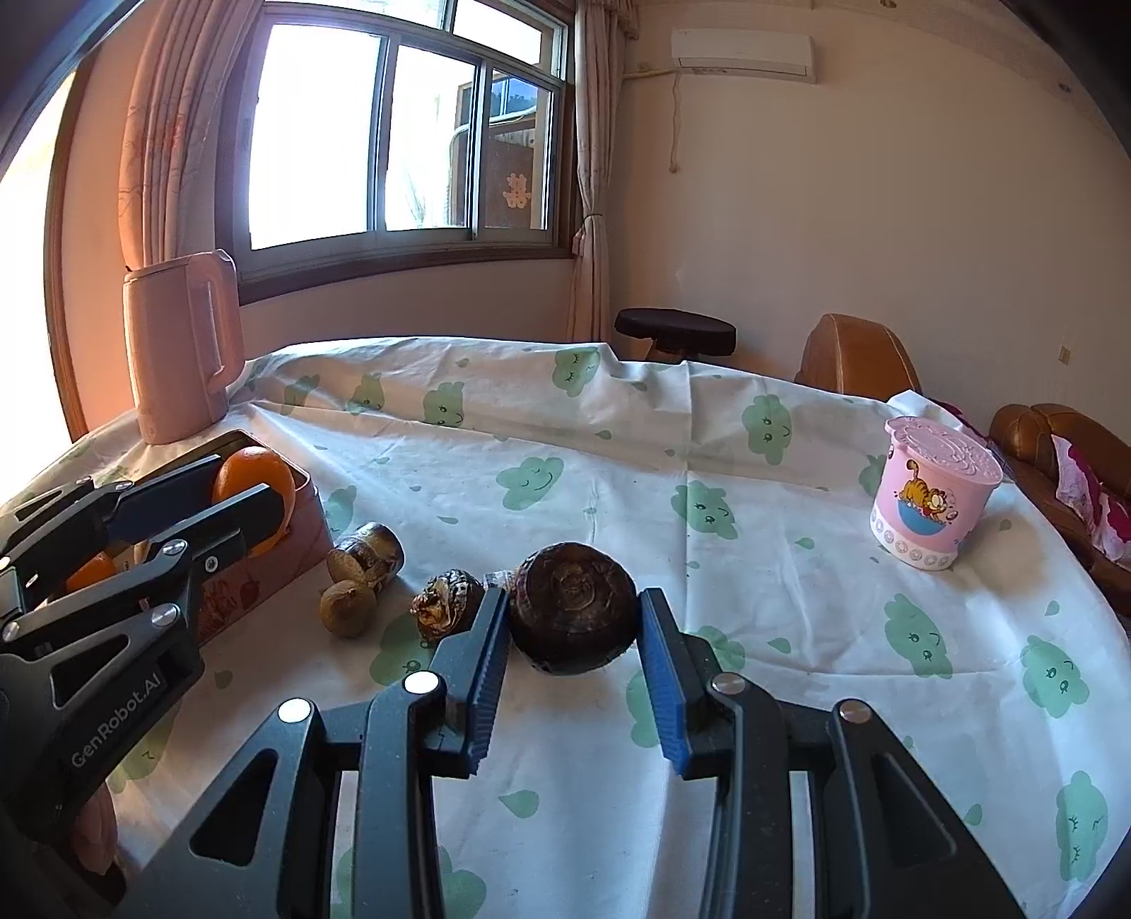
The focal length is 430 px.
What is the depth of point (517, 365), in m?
0.386
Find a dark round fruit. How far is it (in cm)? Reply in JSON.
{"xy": [575, 613], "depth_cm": 10.8}
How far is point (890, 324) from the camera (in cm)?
167.7
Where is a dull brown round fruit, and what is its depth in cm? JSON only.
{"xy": [347, 607], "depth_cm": 17.3}
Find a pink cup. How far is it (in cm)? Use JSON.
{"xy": [940, 476], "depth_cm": 20.3}
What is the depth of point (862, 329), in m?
1.059
